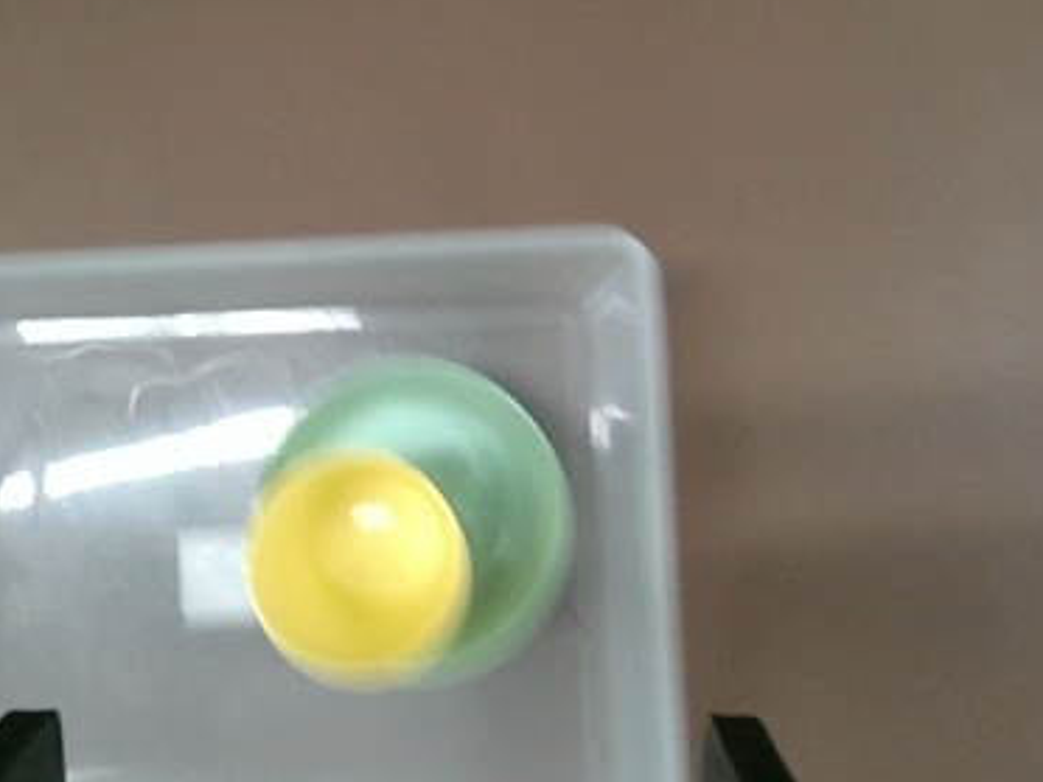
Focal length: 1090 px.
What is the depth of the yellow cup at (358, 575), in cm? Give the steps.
Actual span: about 7.8 cm
Opposite edges: (358, 452), (358, 688)
Span in pixels = 688 - 452 = 236 px
Distance = focal length * actual span / span in pixels = 1090 * 7.8 / 236 = 36.0 cm
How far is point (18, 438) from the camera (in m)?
0.456
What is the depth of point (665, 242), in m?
0.463
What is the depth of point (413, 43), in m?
0.468
